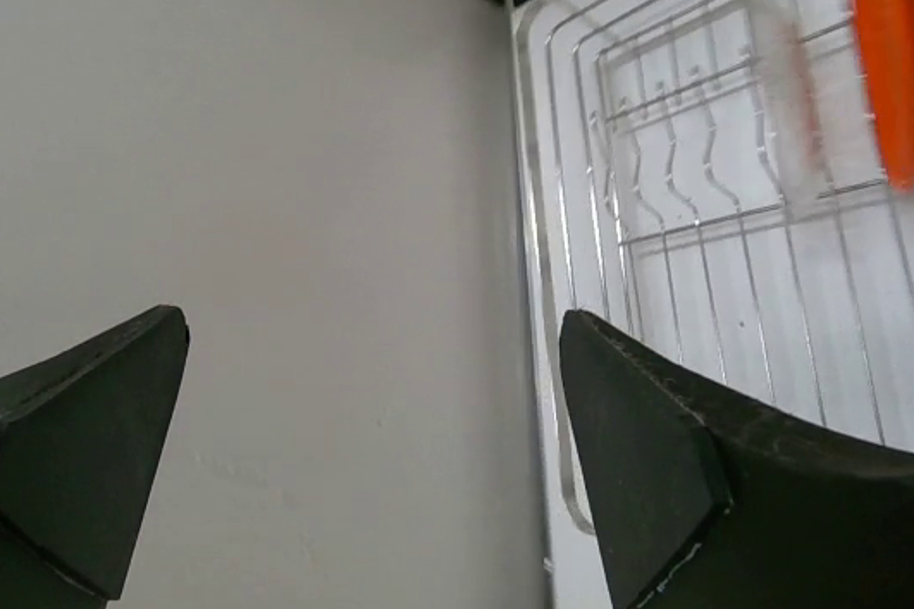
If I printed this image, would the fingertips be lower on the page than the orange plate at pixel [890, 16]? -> Yes.
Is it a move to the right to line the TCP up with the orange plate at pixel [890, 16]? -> Yes
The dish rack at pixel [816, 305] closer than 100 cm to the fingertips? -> Yes
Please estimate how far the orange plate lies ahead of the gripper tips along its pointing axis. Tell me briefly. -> That'd be 19.8 cm.
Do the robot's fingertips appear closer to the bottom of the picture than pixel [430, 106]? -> Yes.
